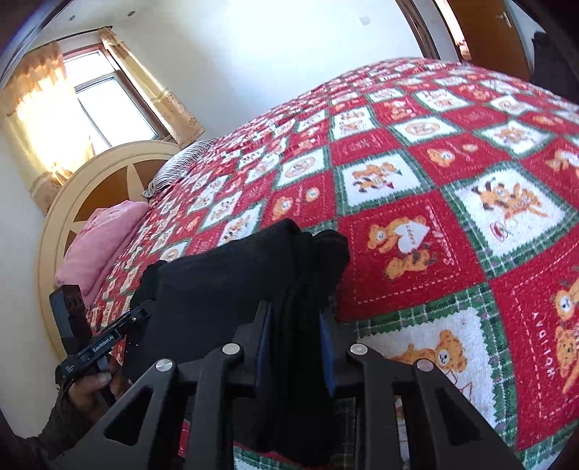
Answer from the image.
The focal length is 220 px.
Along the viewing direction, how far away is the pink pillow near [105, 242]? 66.8 centimetres
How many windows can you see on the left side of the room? One.
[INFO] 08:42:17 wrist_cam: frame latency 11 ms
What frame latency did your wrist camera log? 11 ms.
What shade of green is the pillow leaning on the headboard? It's pink, not green.
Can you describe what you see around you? I'm in a bedroom with a bed covered by a red and white patchwork-style spread printed with teddy bears. A dark piece of cloth is bunched up on the near edge of the bed, in front of my gripper. Further back there are a curved headboard, pillows and a window with yellowish curtains.
